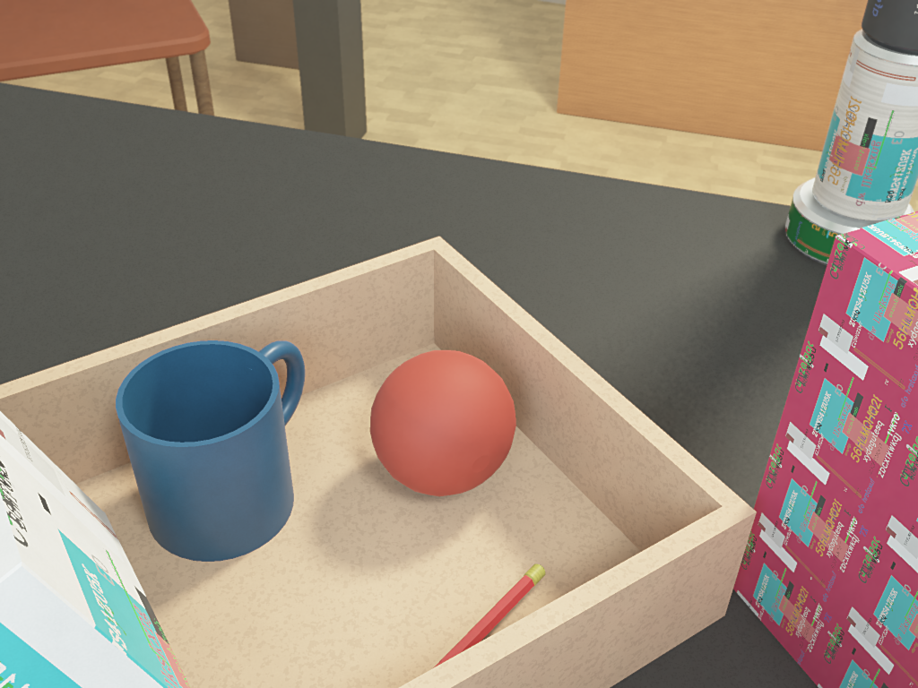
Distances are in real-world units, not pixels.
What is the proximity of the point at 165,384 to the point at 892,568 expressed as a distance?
347 millimetres

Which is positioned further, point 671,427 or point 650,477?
point 671,427

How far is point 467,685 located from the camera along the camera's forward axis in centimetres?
37.0

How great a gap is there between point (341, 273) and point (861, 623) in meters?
0.32

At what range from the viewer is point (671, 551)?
414mm

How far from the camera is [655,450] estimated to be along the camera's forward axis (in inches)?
18.22

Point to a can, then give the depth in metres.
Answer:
(871, 136), 0.653 metres

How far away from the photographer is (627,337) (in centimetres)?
64.6

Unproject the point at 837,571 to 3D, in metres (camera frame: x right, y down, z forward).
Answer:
(0.159, 0.096, 0.414)

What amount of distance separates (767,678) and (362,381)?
28.3cm

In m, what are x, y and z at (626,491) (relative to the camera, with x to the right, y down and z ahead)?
(0.084, 0.074, 0.497)

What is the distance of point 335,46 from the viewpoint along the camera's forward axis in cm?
215.5

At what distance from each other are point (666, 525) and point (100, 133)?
620 millimetres

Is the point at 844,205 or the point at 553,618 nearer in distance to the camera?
the point at 553,618

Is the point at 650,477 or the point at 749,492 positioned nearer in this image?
the point at 650,477

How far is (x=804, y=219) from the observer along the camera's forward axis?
2.326 feet

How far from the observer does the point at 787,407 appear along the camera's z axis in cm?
41.4

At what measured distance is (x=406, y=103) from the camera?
2555 mm
